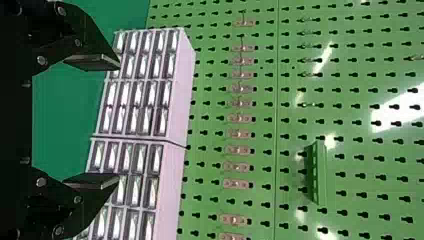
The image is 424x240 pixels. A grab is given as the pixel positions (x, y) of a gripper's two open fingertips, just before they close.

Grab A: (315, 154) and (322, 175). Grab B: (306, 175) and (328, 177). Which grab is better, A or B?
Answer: B

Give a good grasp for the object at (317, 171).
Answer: [[305, 176], [333, 163]]

